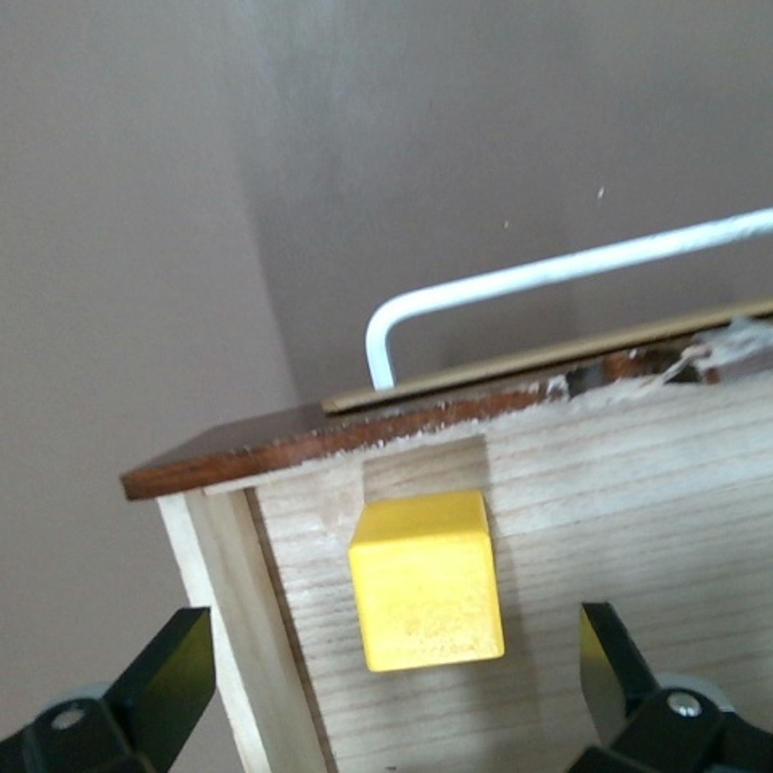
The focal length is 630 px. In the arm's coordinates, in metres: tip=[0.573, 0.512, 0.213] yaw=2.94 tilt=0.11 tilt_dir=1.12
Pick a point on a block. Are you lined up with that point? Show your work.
Block: pixel (425, 582)
Where the gripper would land: (410, 523)
Error right in the picture ≈ 0.005 m
Error up in the picture ≈ -0.018 m
Picture right, in the arm's axes = (cos(yaw), sin(yaw)) = (cos(2.94), sin(2.94)) = (-0.980, 0.200)
Picture up, in the arm's axes = (-sin(yaw), cos(yaw)) = (-0.200, -0.980)
Move = error right · picture right + error up · picture up = 0.005 · (-0.980, 0.200) + (-0.018) · (-0.200, -0.980) = (-0.001, 0.019) m
Goal = tip + move = (0.573, 0.512) + (-0.001, 0.019) = (0.572, 0.531) m
Distance to move = √((-0.001)² + 0.019²) = 0.019 m
Lined up (within 0.02 m)? 0.019 < 0.02, so yes
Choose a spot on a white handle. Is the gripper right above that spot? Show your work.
White handle: pixel (593, 260)
Where the gripper would land: (410, 523)
Error right in the picture ≈ 0.064 m
Error up in the picture ≈ 0.089 m
Picture right, in the arm's axes = (cos(yaw), sin(yaw)) = (cos(2.94), sin(2.94)) = (-0.980, 0.200)
Picture up, in the arm's axes = (-sin(yaw), cos(yaw)) = (-0.200, -0.980)
Move = error right · picture right + error up · picture up = 0.064 · (-0.980, 0.200) + 0.089 · (-0.200, -0.980) = (-0.081, -0.074) m
Goal = tip + move = (0.573, 0.512) + (-0.081, -0.074) = (0.492, 0.438) m
Distance to move = √((-0.081)² + (-0.074)²) = 0.110 m
Lined up (within 0.02 m)? 0.110 ≥ 0.02, so no
